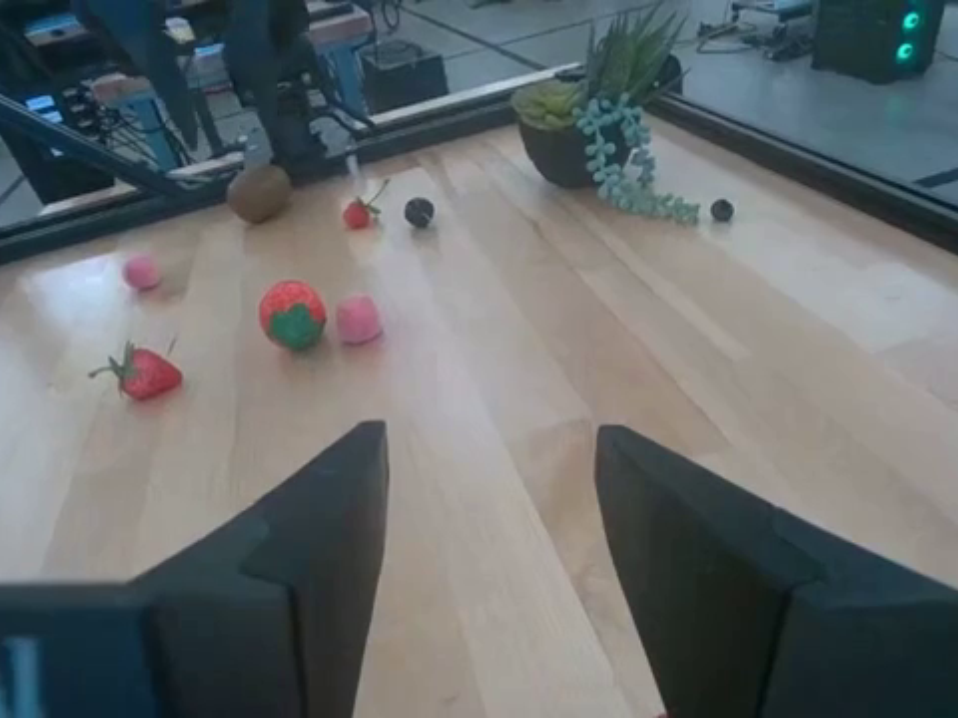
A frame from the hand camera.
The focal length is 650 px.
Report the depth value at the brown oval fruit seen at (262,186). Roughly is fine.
61 centimeters
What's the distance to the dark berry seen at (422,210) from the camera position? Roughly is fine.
53 centimeters
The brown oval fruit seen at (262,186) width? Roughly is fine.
6 centimeters
